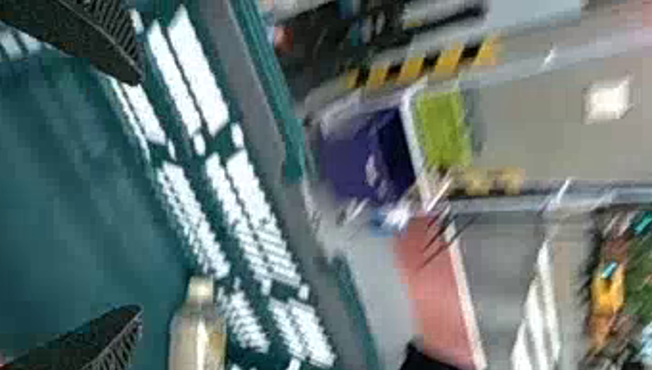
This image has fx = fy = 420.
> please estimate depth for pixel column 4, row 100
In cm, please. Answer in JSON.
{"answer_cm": 37.2}
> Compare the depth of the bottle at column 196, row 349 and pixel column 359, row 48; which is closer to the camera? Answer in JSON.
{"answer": "bottle at column 196, row 349"}
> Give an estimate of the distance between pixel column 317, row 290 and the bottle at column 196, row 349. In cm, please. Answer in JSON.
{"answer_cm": 15.6}
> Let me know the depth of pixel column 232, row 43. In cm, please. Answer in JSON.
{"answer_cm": 31.0}
